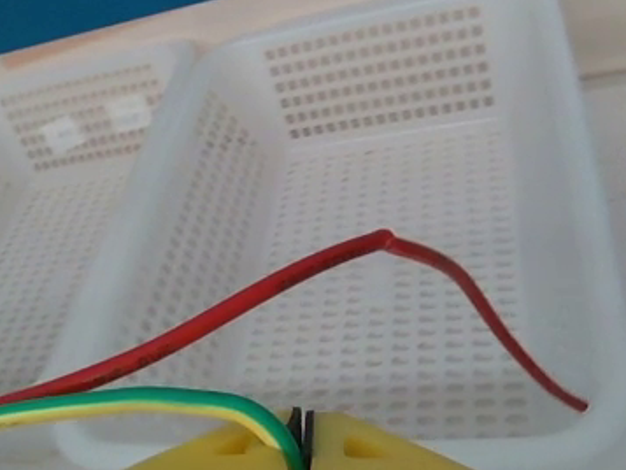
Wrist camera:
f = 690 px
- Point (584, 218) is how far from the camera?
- ~0.315 meters
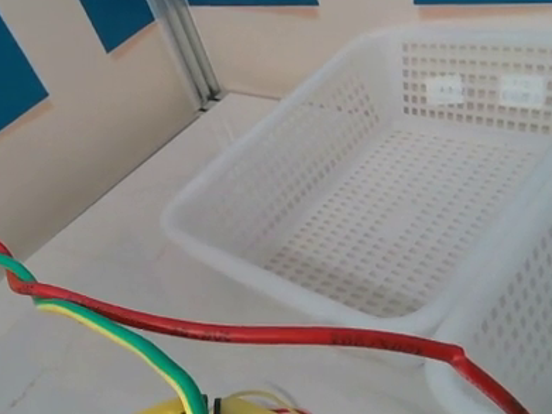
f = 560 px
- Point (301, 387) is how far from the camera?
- ~0.434 meters
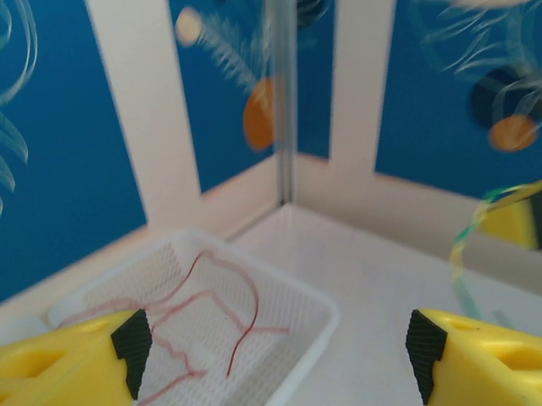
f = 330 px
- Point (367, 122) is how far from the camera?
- ~0.697 meters
